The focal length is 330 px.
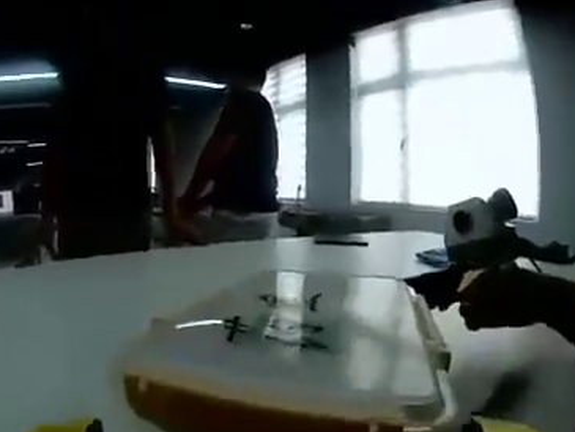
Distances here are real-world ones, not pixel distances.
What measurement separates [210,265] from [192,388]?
722 mm

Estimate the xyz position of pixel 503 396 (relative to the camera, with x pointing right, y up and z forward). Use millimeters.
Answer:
(201, -156, 224)

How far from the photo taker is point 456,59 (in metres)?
2.254

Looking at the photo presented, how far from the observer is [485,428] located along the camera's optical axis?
72 millimetres

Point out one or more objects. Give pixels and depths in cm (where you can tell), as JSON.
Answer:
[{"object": "person", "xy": [240, 161]}, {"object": "clear plastic storage box", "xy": [292, 371]}, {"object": "white table", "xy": [11, 342], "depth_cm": 29.9}]

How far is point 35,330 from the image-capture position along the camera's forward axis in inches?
13.81

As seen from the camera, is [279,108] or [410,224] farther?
[279,108]

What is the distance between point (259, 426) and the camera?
0.343 feet

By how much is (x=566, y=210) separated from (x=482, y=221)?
7.005ft

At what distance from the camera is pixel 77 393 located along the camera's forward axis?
0.226 meters

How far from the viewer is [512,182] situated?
1980 millimetres

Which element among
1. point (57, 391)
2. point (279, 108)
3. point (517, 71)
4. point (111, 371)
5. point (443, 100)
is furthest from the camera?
point (279, 108)

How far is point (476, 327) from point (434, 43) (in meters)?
2.858

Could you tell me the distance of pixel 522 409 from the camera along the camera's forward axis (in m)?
0.198

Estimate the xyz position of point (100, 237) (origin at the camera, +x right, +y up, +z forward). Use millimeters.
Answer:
(-667, -55, 1054)

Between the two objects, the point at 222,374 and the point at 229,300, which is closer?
the point at 222,374

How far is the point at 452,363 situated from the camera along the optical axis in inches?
11.84

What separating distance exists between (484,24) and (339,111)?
5.575ft
